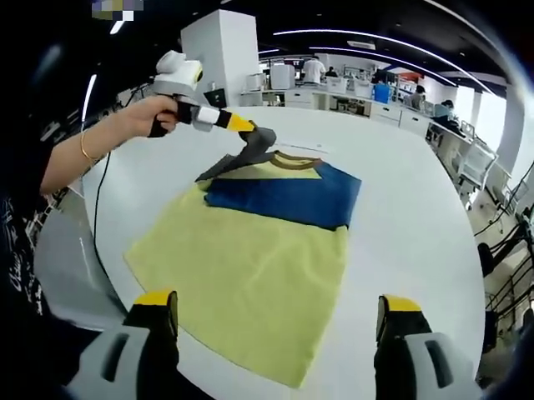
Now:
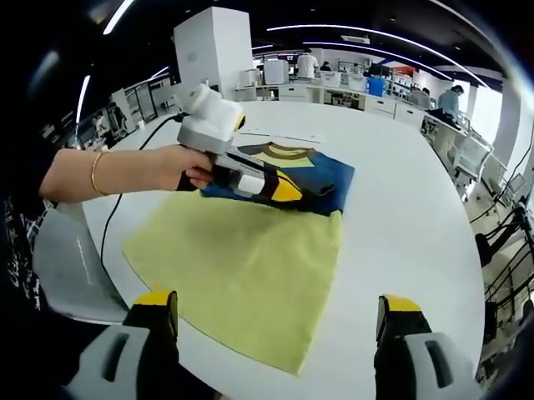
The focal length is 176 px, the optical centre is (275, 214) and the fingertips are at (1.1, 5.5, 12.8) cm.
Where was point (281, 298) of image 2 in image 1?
[284, 313]
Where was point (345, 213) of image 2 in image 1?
[350, 228]
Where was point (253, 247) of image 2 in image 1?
[257, 260]
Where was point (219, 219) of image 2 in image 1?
[223, 229]
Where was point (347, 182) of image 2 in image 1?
[353, 196]
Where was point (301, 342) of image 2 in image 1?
[304, 357]
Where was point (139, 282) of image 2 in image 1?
[140, 289]
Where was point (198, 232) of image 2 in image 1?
[202, 242]
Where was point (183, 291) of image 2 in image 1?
[183, 295]
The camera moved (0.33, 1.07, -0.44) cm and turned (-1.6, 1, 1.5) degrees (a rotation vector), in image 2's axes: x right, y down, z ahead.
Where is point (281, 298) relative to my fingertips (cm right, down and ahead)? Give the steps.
Same point in image 1: (284, 313)
Lens distortion: too large to triangulate
Depth by eye ~ 18.8 cm
Right of the camera ~ 0.8 cm
Down from the camera ~ 9.9 cm
Offset = (right, down, depth) - fingertips = (0.8, 9.9, 18.8) - (1.1, 5.5, 12.8) = (-0.3, 4.4, 6.0) cm
Would the fingertips close on that exact spot? no
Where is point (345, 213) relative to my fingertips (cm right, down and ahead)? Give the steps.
Same point in image 1: (350, 228)
Lens distortion: small
Corrected for the turn = (350, 228) rotated by (1.6, -1, -1.5) degrees = (347, 221)
Disparity in y = 221 - 213 = 8 px, too small to triangulate
Depth by eye ~ 27.3 cm
Right of the camera ~ 11.4 cm
Down from the camera ~ 0.0 cm
Offset = (right, down, depth) - fingertips = (11.4, 0.0, 27.3) - (1.1, 5.5, 12.8) = (10.3, -5.5, 14.5) cm
Would the fingertips close on that exact spot? no
